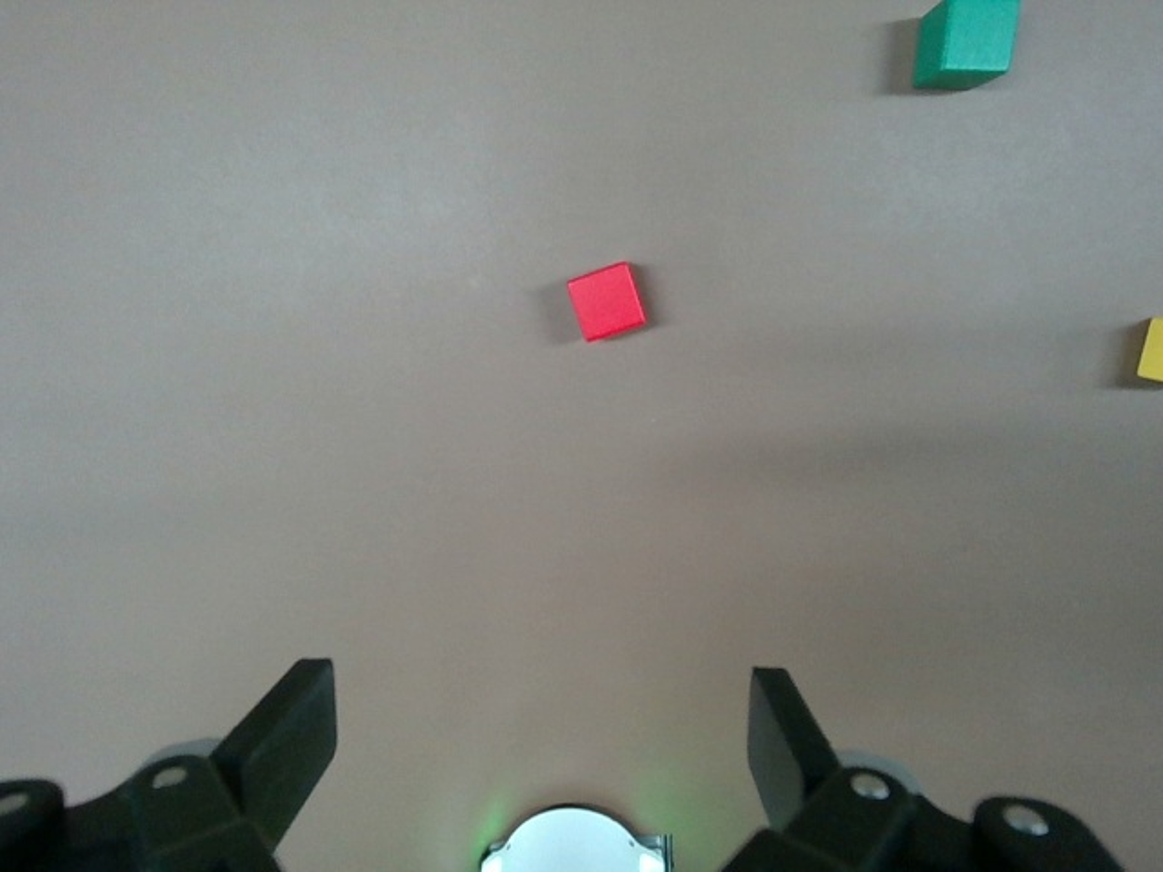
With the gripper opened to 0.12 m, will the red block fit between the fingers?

Yes.

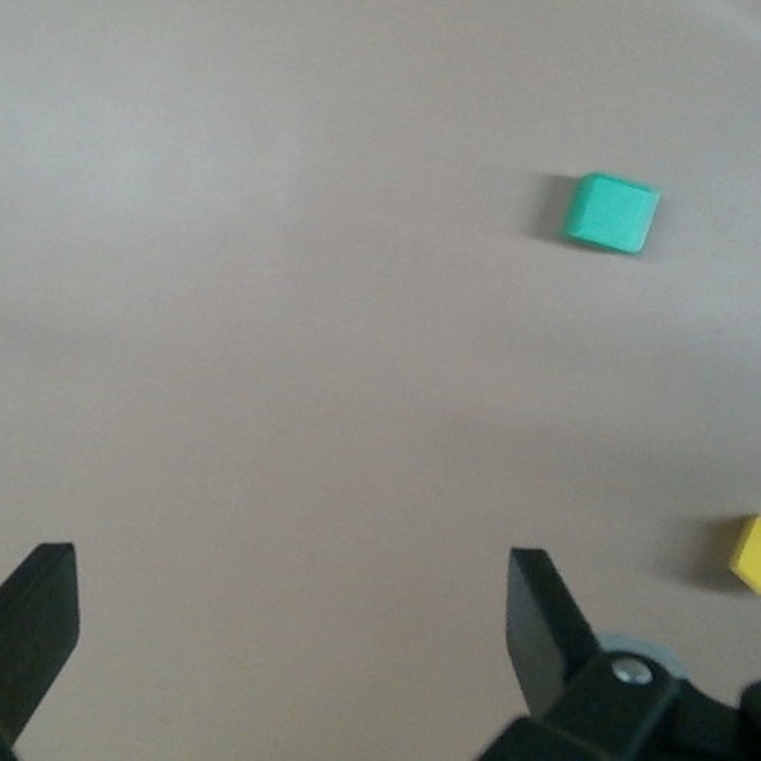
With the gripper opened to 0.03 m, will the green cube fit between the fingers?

No.

